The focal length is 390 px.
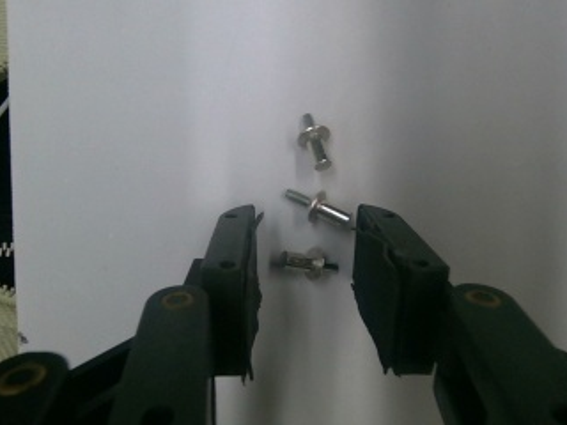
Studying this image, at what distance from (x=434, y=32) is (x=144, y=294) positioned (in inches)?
4.32

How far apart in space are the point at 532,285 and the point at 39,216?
143 mm

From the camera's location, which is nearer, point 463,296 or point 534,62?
point 463,296

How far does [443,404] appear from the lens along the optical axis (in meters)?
0.067

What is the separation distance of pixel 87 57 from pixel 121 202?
0.042 metres

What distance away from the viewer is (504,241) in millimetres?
109

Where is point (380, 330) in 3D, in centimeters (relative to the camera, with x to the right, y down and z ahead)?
(1.9, 2.4, 7.8)

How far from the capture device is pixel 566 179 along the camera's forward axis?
108 mm

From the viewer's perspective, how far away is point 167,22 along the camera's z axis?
0.106m

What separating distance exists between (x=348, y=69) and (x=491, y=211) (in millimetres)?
56

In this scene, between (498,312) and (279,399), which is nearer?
(498,312)

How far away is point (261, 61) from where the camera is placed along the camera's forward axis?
0.349 feet

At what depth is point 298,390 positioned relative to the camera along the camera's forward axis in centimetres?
11.2

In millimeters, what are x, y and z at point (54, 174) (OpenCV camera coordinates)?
(-67, -11, 109)

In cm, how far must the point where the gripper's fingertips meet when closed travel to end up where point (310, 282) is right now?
1.2

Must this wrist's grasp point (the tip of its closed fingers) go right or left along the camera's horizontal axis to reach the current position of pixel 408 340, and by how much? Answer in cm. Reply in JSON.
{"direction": "right", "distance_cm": 1.8}

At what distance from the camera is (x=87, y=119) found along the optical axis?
108 mm

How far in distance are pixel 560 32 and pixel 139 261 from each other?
13.2 centimetres

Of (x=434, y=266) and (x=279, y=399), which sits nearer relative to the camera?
(x=434, y=266)

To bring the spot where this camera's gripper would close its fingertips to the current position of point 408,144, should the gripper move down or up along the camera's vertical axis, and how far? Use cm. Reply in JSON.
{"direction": "up", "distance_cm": 2.7}

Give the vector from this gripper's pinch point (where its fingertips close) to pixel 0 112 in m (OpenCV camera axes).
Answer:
(-0.111, -0.046, 0.027)

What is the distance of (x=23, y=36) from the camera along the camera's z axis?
10.7 centimetres

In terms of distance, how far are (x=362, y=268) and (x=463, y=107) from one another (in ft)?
0.184

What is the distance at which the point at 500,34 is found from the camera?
105mm

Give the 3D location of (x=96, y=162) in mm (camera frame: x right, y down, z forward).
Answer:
(-54, -15, 108)
